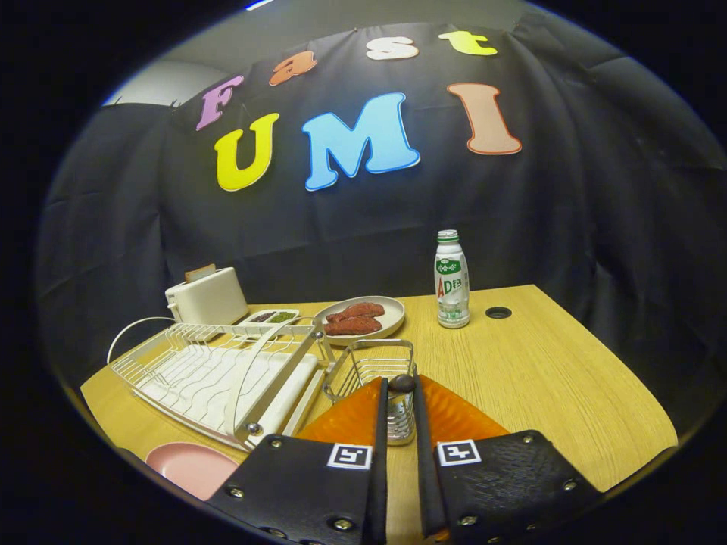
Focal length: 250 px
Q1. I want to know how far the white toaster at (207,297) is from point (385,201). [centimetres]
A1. ~54.3 centimetres

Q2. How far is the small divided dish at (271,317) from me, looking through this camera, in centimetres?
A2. ~61.0 centimetres

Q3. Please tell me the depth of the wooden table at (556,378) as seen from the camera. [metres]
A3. ~0.212 metres

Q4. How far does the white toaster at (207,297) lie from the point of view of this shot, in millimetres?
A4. ~546 millimetres

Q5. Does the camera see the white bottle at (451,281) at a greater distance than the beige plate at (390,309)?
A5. No

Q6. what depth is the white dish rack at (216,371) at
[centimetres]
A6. ~36.2 centimetres

